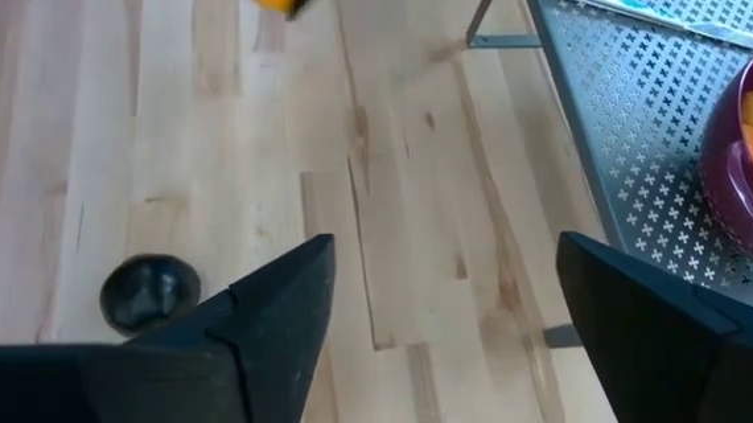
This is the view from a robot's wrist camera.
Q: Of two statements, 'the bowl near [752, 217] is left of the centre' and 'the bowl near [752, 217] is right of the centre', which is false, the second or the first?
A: The first
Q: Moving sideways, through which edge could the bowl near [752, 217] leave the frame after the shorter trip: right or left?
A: Right
